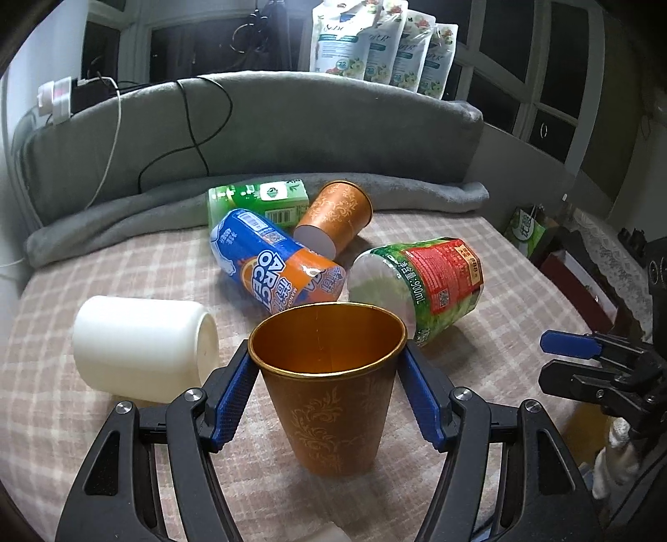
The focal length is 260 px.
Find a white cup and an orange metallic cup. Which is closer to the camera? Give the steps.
White cup: at (135, 349), depth ≈ 11.4 cm
Orange metallic cup: at (341, 211), depth ≈ 26.6 cm
Depths: 11.4 < 26.6
Answer: white cup
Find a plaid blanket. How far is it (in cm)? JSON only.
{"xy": [255, 486], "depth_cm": 11.9}
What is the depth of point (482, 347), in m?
0.22
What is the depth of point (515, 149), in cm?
45.4
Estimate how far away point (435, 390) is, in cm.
7.9
